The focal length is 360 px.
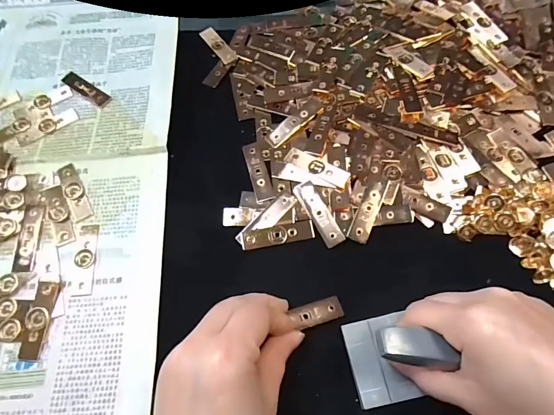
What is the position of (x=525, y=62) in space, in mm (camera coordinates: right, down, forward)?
(241, -141, 352)

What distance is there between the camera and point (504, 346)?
18.2cm

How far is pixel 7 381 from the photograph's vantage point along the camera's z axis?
0.862ft

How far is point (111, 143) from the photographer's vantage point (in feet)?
1.109

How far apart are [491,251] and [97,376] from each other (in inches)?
12.37

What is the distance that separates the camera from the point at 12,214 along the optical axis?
0.315m

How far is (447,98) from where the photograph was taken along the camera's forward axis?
33.1cm

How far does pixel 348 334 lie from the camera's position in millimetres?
267

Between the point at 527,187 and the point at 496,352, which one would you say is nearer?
the point at 496,352

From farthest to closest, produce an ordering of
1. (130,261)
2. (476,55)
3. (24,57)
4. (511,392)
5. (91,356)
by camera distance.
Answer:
(24,57) > (476,55) > (130,261) > (91,356) > (511,392)

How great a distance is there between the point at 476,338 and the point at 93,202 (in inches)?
11.95

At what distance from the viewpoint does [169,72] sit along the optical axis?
369 mm

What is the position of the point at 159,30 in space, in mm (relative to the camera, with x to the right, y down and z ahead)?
(-127, -192, 394)

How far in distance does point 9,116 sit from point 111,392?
0.284m

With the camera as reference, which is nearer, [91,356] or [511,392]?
[511,392]

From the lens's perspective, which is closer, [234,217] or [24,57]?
[234,217]

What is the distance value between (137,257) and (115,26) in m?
0.272

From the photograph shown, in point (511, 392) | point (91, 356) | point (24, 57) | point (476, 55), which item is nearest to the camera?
point (511, 392)

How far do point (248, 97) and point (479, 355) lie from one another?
28.3 cm

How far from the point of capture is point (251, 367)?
191mm

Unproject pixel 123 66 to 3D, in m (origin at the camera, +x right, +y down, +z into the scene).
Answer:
(-0.161, -0.149, 0.381)

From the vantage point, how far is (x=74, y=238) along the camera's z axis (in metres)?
0.307

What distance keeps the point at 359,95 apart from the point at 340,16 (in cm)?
11.3
